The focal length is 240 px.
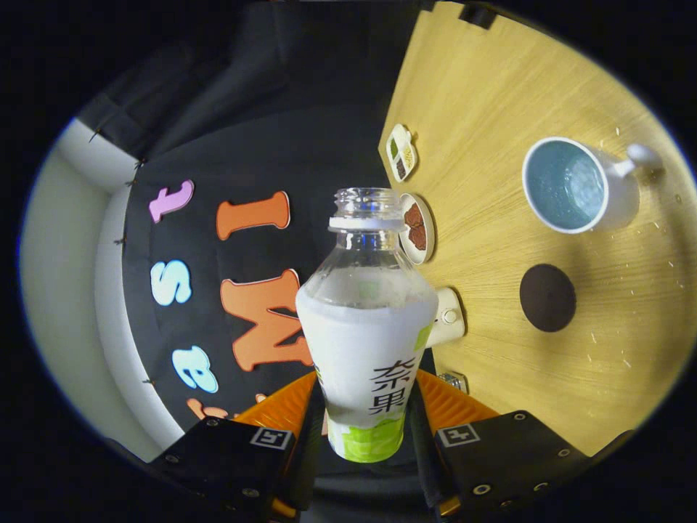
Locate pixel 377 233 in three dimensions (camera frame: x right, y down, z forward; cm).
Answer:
(1.1, -1.2, 9.1)

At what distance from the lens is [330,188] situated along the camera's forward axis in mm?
834

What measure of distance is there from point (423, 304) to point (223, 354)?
888mm

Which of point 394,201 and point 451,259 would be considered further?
point 451,259

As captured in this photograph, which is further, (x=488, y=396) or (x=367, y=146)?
(x=367, y=146)

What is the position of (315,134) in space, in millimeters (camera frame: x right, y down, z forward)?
(-151, -624, 882)

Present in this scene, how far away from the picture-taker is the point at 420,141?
0.507m

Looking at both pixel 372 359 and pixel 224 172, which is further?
pixel 224 172

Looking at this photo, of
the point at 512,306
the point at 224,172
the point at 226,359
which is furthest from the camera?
the point at 224,172

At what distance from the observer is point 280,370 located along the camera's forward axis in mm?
714

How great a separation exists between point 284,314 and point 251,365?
0.257 m

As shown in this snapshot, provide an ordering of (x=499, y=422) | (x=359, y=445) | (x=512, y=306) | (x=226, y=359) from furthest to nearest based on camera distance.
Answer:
(x=226, y=359) → (x=512, y=306) → (x=359, y=445) → (x=499, y=422)

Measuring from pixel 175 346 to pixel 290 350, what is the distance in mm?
545

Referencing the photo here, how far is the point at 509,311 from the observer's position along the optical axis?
0.324 m

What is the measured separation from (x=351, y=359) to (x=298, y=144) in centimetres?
101.8

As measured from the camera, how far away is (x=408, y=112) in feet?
1.677

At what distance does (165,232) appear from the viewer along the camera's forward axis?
83.2 centimetres

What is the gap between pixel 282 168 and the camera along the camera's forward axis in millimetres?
856

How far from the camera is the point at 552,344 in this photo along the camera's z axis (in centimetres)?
22.6

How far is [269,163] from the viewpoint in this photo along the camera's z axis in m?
0.862

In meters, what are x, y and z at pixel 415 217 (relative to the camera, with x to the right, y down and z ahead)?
(0.176, -0.135, 0.603)

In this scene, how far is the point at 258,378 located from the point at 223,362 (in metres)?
0.152

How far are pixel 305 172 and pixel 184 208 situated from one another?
22.58 inches
